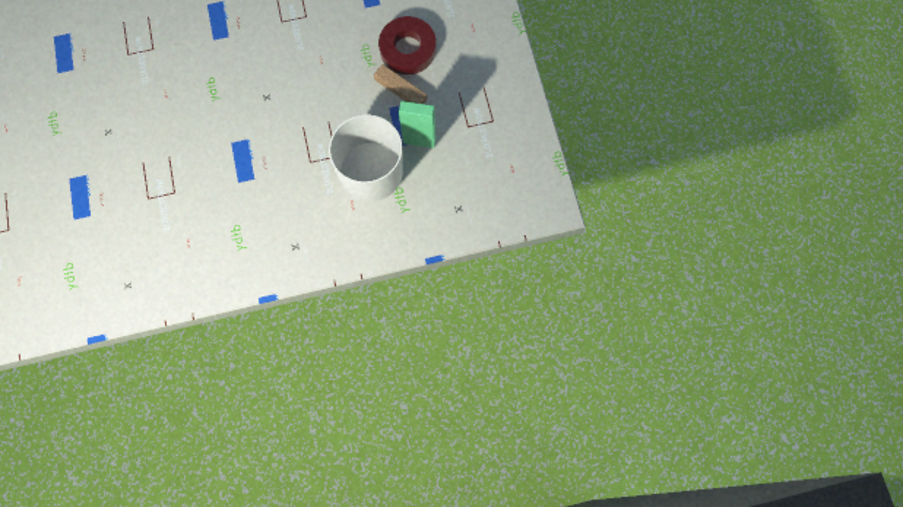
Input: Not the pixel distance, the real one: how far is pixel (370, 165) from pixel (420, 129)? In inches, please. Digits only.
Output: 3.2
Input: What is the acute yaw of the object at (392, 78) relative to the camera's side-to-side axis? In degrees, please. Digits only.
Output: 37
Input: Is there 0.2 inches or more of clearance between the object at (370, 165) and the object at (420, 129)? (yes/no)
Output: Yes
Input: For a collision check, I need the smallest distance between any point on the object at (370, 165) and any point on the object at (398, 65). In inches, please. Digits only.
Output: 3.6
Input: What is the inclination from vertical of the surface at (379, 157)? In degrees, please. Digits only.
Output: 90
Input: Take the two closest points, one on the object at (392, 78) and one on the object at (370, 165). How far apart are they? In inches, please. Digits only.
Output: 2.2
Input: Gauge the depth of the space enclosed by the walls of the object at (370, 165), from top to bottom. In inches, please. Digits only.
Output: 2.9
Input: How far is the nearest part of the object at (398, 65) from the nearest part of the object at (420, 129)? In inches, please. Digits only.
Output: 3.0
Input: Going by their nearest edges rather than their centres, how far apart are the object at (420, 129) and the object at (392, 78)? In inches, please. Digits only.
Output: 1.2
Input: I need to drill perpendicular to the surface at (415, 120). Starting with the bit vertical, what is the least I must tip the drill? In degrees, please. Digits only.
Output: 88
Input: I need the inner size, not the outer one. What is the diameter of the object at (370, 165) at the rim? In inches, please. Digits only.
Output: 3.0
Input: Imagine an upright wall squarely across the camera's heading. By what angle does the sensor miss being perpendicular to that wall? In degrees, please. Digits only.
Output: 15
